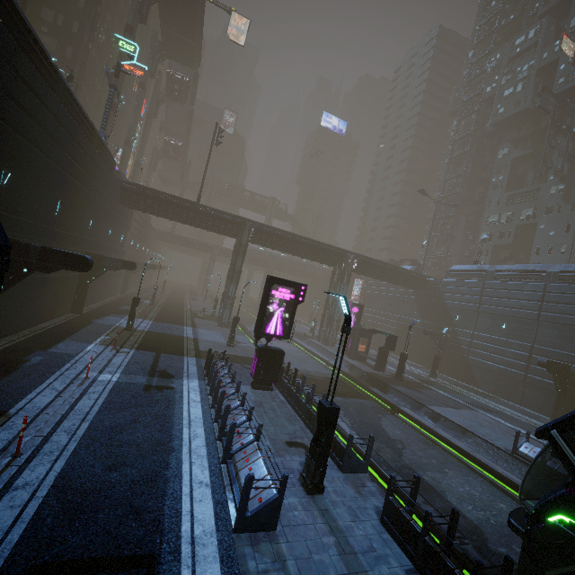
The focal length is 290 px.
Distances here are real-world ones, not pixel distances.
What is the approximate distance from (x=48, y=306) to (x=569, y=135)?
202 feet

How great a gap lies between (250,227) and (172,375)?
20793 millimetres

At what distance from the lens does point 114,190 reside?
2581cm

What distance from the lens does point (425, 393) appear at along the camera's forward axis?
23.5 meters

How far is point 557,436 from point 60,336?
21.2m

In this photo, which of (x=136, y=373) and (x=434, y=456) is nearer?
(x=136, y=373)

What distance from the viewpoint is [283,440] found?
10672 mm

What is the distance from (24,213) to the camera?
44.9 ft

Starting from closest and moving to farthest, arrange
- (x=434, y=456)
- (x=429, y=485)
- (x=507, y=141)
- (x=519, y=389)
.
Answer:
(x=429, y=485), (x=434, y=456), (x=519, y=389), (x=507, y=141)

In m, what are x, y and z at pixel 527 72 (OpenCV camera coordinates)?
(38.32, -34.31, 45.84)

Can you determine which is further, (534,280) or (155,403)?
(534,280)

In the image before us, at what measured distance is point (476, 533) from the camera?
32.0ft

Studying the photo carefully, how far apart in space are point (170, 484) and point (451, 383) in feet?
104

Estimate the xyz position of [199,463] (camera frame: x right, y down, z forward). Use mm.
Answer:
(-2533, 5078, 8312)

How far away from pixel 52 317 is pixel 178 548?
20229mm

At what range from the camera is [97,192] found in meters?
21.8

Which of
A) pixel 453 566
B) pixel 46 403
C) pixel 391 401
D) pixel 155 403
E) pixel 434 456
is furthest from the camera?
pixel 391 401

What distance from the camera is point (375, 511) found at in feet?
26.3

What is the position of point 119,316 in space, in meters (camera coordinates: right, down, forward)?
(-14.68, 2.54, 25.05)

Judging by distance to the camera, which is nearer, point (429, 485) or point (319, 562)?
point (319, 562)

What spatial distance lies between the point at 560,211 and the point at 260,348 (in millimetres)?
48972

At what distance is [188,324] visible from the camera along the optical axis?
28781mm

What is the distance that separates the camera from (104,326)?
20.7 metres
